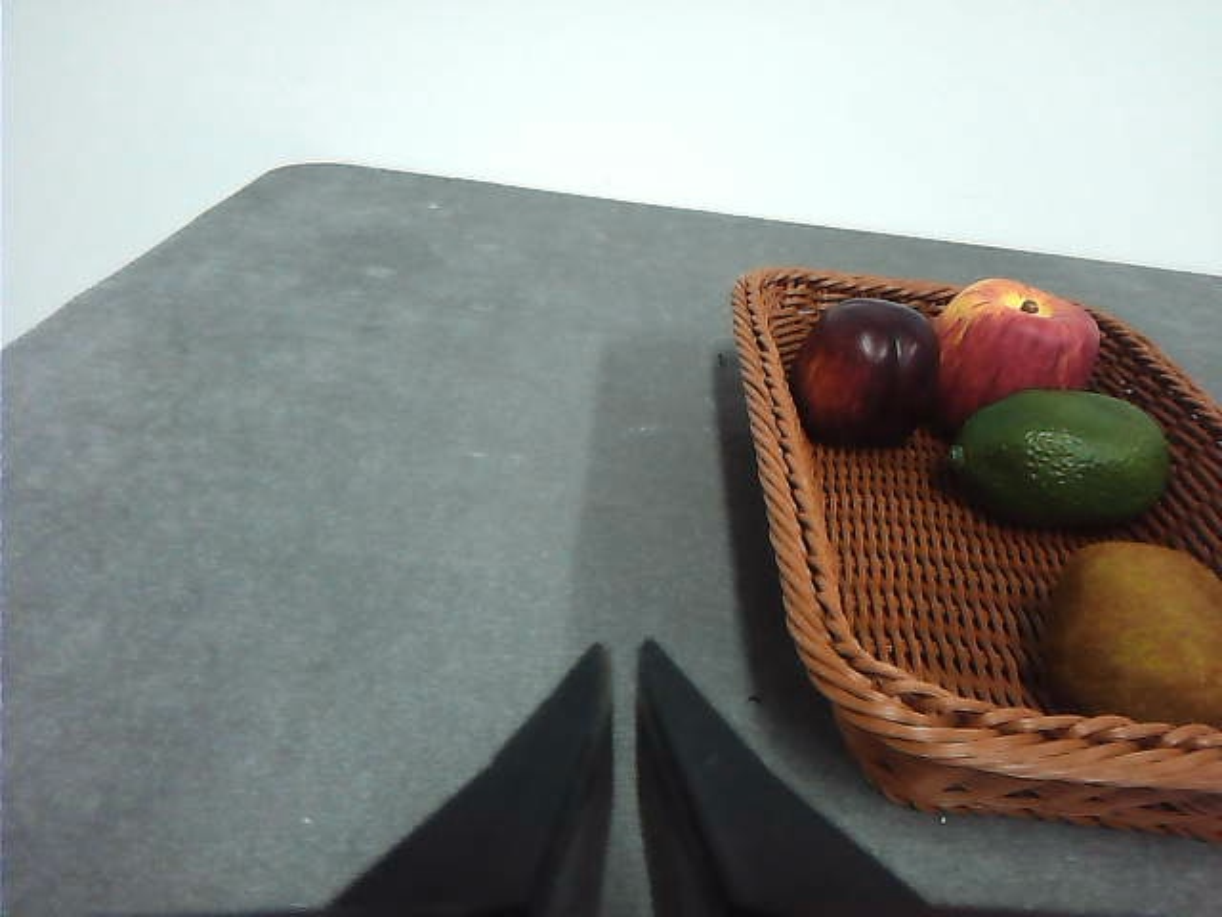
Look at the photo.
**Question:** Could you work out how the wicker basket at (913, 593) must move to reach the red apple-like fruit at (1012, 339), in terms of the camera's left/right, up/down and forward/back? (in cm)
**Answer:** 5.9 centimeters to the right, 9.9 centimeters up, 5.4 centimeters forward

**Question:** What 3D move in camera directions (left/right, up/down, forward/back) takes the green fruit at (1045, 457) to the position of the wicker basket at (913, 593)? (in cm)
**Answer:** 5.5 centimeters to the left, 4.9 centimeters down, 1.6 centimeters back

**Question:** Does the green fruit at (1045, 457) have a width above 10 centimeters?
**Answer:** No

